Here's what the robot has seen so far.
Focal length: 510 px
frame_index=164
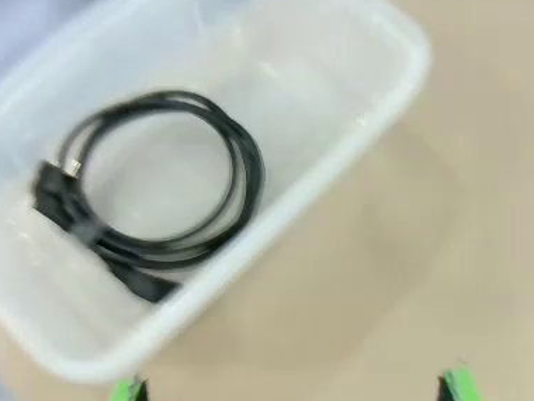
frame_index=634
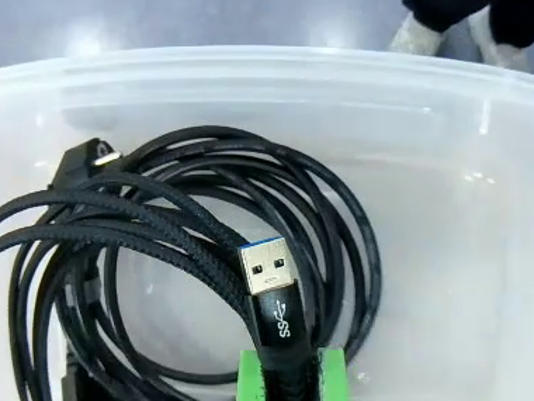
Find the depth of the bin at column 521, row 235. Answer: About 24 cm.
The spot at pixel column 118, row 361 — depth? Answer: About 26 cm.
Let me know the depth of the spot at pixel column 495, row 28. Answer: About 97 cm.
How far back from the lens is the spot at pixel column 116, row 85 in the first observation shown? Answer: About 41 cm.
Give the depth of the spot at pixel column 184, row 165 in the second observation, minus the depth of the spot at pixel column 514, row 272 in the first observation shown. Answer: -14 cm.
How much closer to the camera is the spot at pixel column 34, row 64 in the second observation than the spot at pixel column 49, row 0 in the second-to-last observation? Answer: 151 cm.
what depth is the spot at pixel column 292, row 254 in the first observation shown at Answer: About 40 cm.
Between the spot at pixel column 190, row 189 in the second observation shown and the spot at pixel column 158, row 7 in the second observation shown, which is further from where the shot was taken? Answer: The spot at pixel column 158, row 7 in the second observation shown.
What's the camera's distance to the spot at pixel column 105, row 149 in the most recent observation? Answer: About 27 cm.
